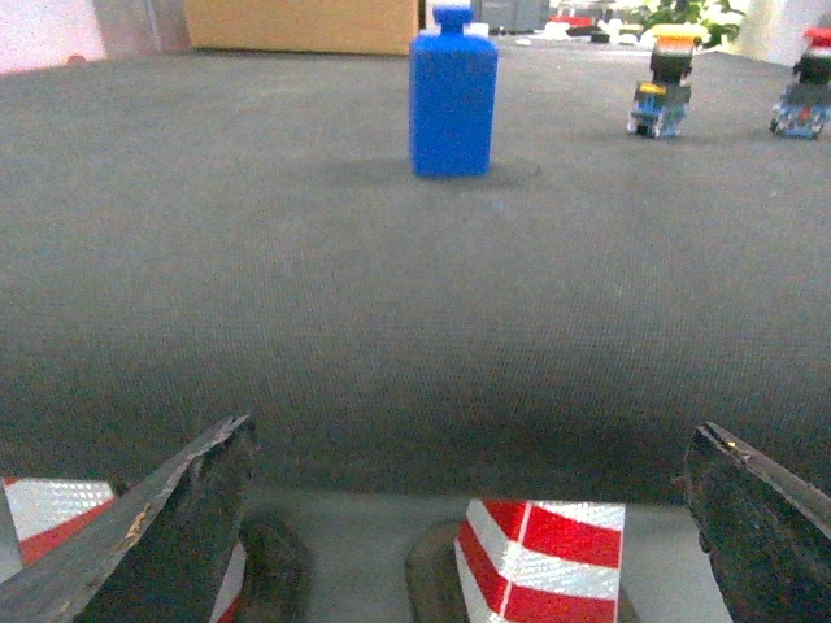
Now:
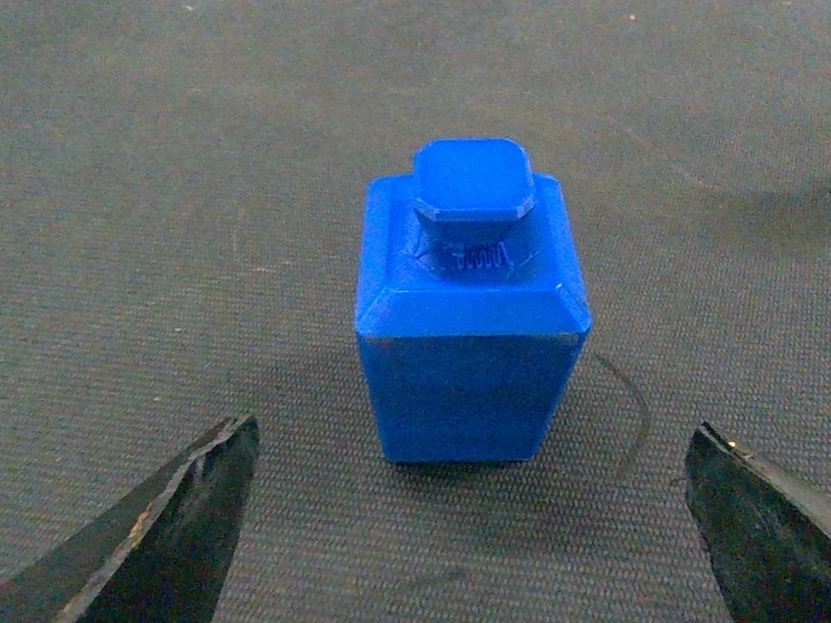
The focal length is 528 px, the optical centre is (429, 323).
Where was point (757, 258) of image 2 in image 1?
[605, 137]
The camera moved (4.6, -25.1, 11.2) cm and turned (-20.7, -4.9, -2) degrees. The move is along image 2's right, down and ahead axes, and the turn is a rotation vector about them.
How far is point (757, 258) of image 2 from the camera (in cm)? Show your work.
Match in image 1: (605, 137)
Lens distortion: small
Corrected for the turn = (605, 137) rotated by (20.7, 4.9, 2) degrees = (718, -126)
Parallax in y = -126 − 258 = -384 px
Pixels from centre = -126 − 323 = -449 px
Depth = (focal length × move down − pixels from centre × move ahead) ÷ parallax = (528 × (-25.1) − (-449) × 11.2) ÷ (-384) = (-13252.8 − (-5028.8)) ÷ (-384) = -8224 ÷ (-384) = 21.4 cm
